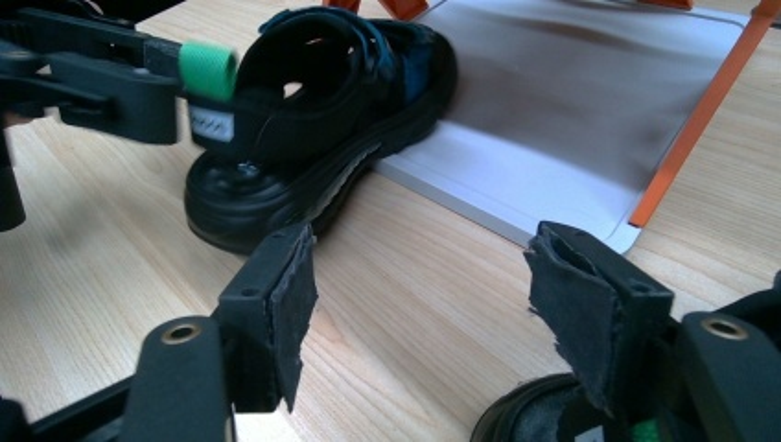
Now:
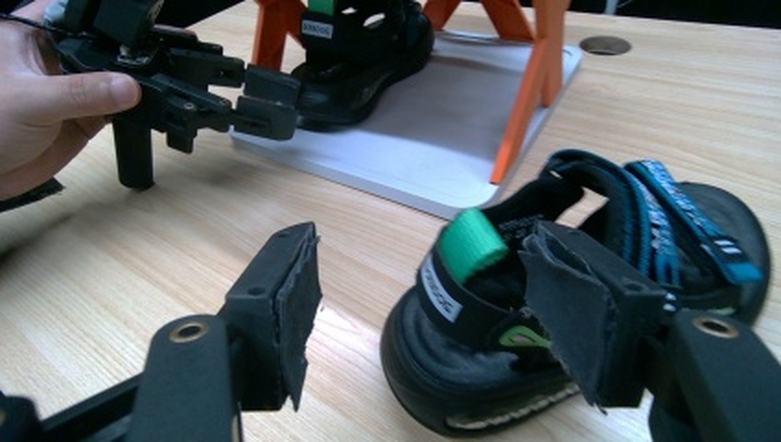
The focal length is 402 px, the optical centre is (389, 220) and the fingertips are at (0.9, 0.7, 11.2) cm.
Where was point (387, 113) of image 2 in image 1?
[484, 101]
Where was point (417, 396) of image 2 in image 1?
out of view
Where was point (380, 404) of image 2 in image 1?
out of view
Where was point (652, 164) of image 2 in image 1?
out of view
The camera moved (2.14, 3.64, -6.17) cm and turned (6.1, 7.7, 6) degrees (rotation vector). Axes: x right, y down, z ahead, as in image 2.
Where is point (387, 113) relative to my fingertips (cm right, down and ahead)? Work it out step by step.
Same point in image 1: (484, 101)
Lens distortion: small
Without the rotation = (484, 101) rotated by (-6.1, -7.7, -6) degrees = (417, 142)
Shift in x = 417 - 387 = 30 px
Pixels from centre = 417 - 389 = 28 px
Depth = (focal length · move right - pixels from centre · move ahead) / shift = (402 · 2.14 - 28 · (-6.17)) / 30 = (860.28 - (-172.76)) / 30 = 1033.04 / 30 = 34.4 cm
Right of the camera = (x - centre x) · depth / focal length = (387 - 389) · 34.4 / 402 = -0.2 cm
Down from the camera = (y - centre y) · depth / focal length = (113 - 220) · 34.4 / 402 = -9.2 cm
From the fingertips = (right, down, depth) - fingertips = (-0.2, -9.2, 34.4) - (0.9, 0.7, 11.2) = (-1.1, -9.9, 23.2) cm
If I closed now, would that point be between the fingertips? no
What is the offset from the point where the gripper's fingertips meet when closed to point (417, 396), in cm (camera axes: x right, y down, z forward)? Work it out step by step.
Same point in image 1: out of view, so can't triangulate
Estimated depth ≈ 16.2 cm
Right of the camera = (x - centre x) · depth / focal length = (417 - 389) · 16.2 / 402 = 1.1 cm
Down from the camera = (y - centre y) · depth / focal length = (396 - 220) · 16.2 / 402 = 7.1 cm
From the fingertips = (right, down, depth) - fingertips = (1.1, 7.1, 16.2) - (0.9, 0.7, 11.2) = (0.2, 6.4, 5.0) cm
If I closed now, would that point be between the fingertips? no
